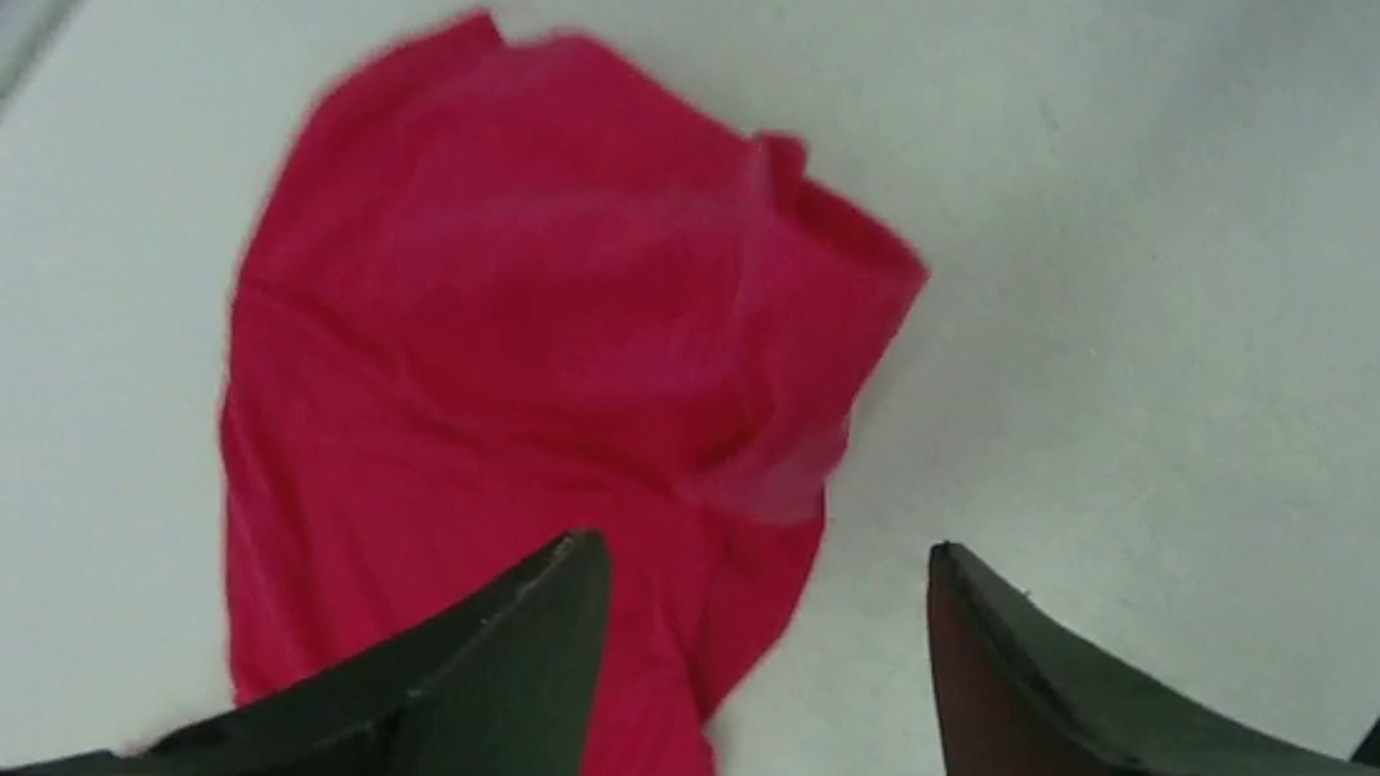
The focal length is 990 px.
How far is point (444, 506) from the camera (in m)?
0.463
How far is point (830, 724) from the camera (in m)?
0.469
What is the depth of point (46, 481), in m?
0.463
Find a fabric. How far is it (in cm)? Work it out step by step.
Location: (542, 306)
Edges: (225, 390), (780, 628)
Apparent size = √((780 - 225)² + (628 - 390)²) = 604 px
True size ≈ 28.2 cm
Depth = focal length × true size / apparent size = 990 × 28.2 / 604 = 46.2 cm
